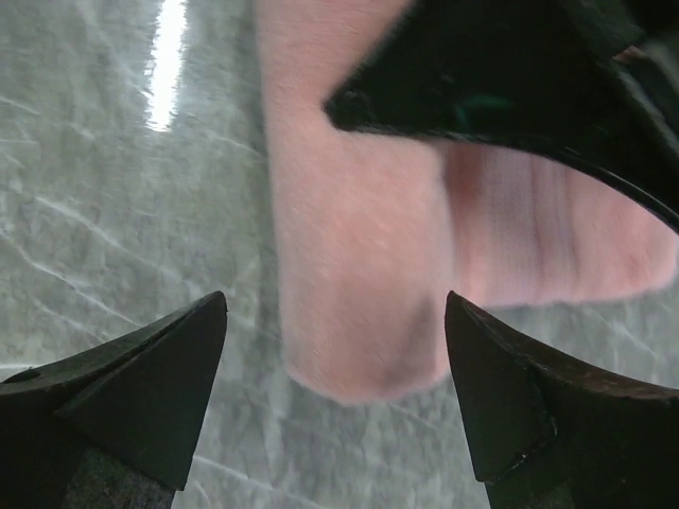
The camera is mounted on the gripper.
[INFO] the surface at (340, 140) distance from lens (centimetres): 15.4
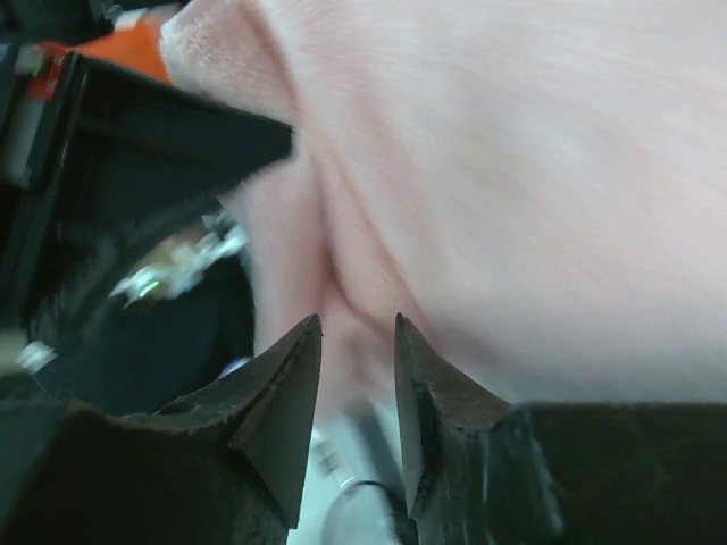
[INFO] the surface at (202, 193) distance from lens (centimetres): 16.6
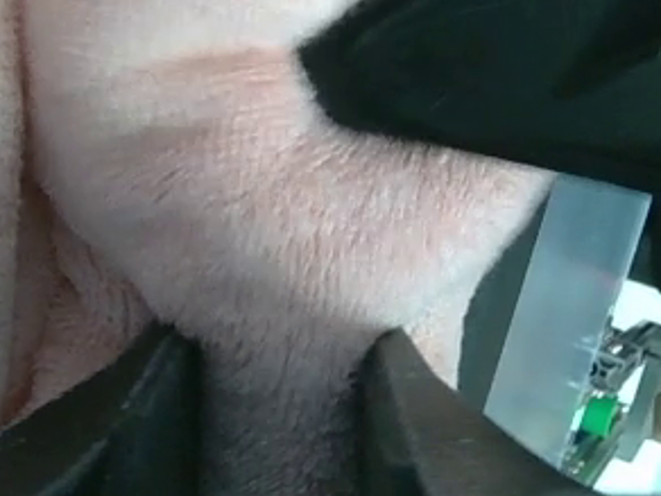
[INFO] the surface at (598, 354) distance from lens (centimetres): 83.0
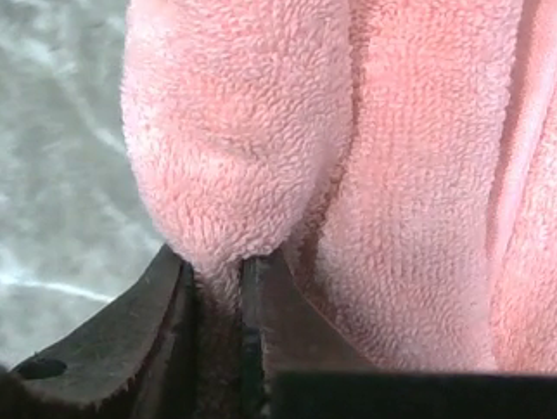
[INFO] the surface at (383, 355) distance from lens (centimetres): 14.6
